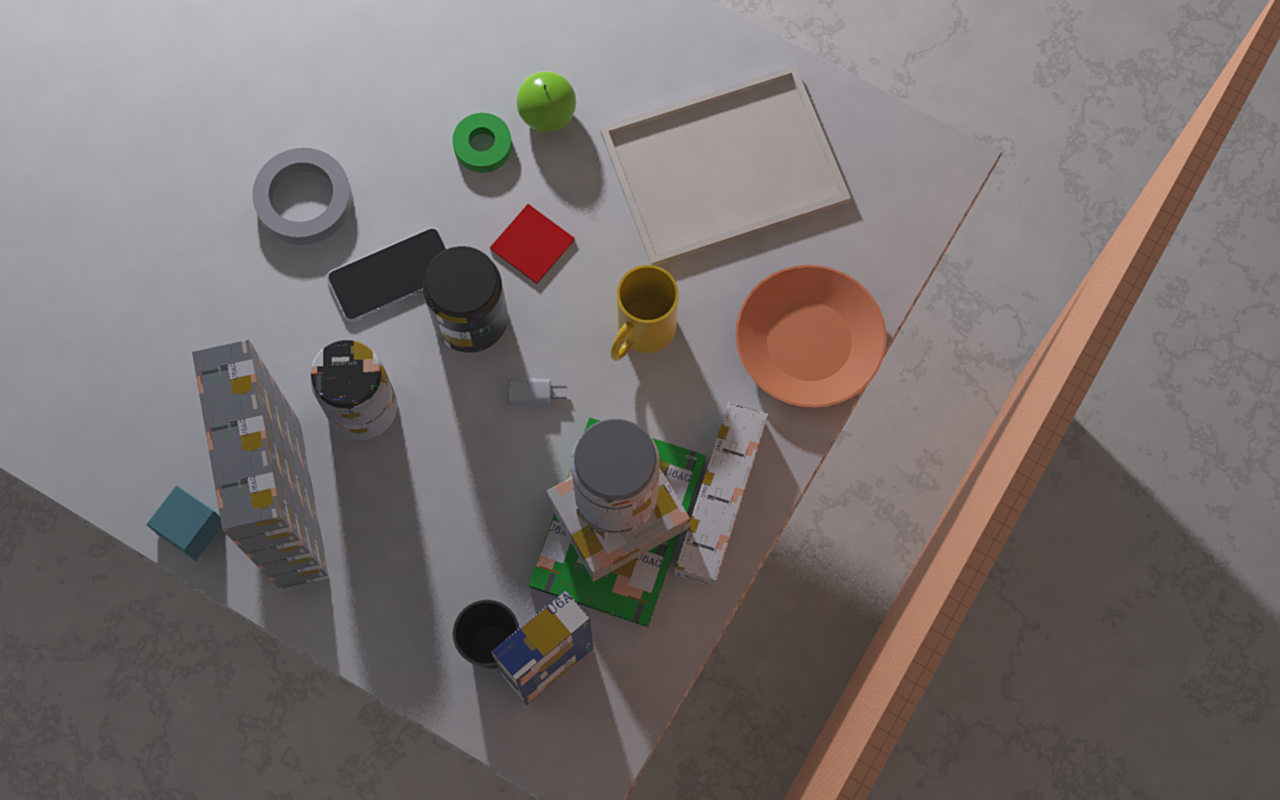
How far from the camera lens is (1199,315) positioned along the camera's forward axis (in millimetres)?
2748

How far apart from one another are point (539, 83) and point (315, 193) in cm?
29.7

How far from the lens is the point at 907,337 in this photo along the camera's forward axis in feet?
8.976

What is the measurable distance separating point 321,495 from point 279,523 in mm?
285

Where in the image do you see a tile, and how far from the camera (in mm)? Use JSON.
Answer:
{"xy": [532, 243], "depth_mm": 2106}

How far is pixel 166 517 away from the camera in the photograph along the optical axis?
195.8 centimetres

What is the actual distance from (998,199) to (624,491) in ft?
4.091

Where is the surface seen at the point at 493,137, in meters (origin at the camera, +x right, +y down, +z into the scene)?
(-0.176, -0.315, 2.150)

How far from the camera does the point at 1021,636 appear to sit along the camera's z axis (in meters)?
2.601

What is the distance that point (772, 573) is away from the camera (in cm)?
262.7

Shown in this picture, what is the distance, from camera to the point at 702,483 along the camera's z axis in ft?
6.533

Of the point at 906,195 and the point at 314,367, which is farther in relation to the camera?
the point at 906,195

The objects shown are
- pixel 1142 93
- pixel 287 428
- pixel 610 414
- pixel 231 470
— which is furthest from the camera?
pixel 1142 93

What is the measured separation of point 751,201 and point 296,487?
25.21 inches

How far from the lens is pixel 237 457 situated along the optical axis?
1.734 m

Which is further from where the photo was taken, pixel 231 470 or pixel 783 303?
pixel 783 303

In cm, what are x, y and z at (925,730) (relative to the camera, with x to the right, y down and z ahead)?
(40.8, 47.2, 256.0)

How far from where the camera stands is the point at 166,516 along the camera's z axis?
1958 millimetres
